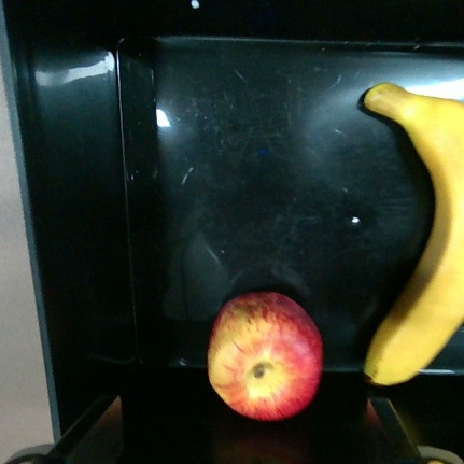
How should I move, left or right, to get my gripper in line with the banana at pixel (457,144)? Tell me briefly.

The banana is positioned to the gripper's right.

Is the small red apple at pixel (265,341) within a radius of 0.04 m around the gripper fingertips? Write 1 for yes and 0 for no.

0

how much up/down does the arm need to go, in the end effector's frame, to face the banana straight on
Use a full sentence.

In the tool frame, the up-or-down offset from the tool line to the banana is 0.121 m up.

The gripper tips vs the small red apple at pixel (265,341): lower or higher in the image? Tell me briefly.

In the image, the gripper tips appear lower than the small red apple at pixel (265,341).

